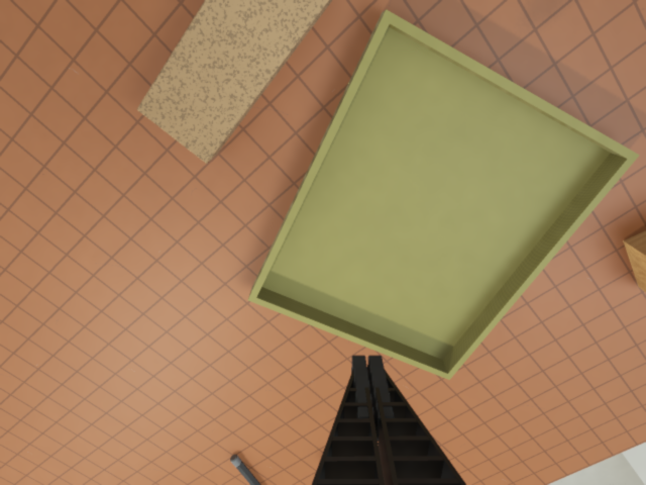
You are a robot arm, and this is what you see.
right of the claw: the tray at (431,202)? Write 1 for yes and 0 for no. 1
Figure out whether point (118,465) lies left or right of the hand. left
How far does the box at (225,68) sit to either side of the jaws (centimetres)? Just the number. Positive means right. -7.4
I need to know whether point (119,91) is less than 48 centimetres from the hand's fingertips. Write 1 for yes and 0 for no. 1
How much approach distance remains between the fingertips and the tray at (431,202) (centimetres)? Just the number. 13.4
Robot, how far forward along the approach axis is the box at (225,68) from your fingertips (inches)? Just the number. 4.4
